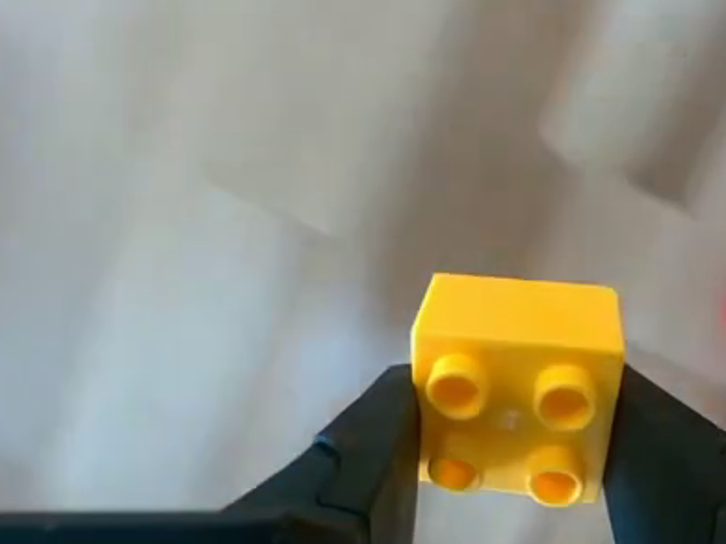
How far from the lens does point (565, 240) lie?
16.9cm

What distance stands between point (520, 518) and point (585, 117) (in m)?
0.123

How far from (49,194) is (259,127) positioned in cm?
7.5

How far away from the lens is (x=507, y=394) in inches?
3.38

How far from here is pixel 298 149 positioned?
0.613 feet

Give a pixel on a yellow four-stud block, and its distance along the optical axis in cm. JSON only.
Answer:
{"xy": [518, 372], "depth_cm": 8.4}

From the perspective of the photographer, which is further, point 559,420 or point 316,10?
point 316,10

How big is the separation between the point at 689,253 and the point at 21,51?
212 millimetres

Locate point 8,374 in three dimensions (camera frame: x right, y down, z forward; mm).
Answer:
(-120, 35, 224)

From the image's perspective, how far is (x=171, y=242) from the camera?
0.662ft

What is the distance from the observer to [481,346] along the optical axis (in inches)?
3.34

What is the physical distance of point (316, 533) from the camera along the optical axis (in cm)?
4.5

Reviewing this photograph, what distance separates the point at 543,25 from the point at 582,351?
11.7 centimetres

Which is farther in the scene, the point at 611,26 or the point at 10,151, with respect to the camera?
the point at 10,151

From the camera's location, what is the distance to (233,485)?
0.208 meters

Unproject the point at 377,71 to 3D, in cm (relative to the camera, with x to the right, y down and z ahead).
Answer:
(0.5, -5.8, 17.7)

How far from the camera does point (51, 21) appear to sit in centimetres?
20.2

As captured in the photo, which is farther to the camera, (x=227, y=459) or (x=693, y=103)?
(x=227, y=459)
